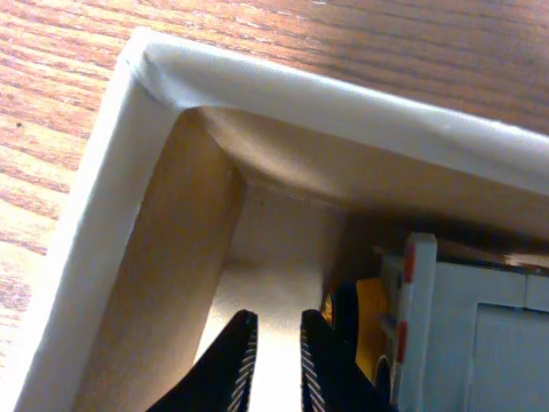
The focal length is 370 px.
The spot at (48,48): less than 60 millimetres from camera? no
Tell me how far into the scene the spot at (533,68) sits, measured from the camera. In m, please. 0.139 metres
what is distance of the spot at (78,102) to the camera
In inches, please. 5.7 inches
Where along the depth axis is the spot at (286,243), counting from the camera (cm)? 13.7 centimetres
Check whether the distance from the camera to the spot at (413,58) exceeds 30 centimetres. no
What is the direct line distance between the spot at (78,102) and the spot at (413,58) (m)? 0.131 metres
